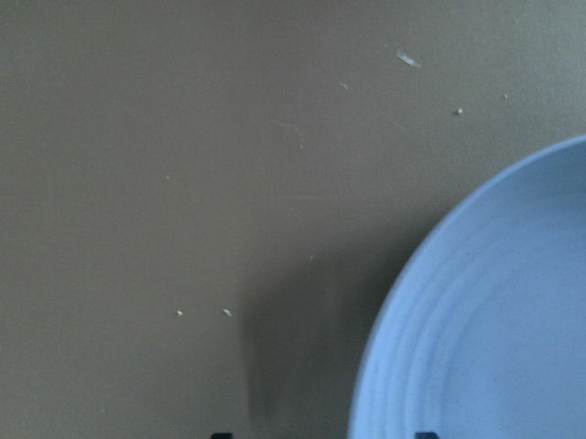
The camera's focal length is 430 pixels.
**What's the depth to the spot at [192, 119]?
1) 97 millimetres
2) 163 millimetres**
2

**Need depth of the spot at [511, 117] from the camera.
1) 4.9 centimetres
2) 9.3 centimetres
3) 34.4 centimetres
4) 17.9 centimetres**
4

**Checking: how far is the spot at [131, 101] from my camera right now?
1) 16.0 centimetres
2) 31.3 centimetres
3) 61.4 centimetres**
1

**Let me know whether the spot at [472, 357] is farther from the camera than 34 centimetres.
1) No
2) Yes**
1

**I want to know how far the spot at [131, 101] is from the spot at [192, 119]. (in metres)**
0.023 metres.

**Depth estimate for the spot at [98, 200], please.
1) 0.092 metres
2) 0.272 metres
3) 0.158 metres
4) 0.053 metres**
3

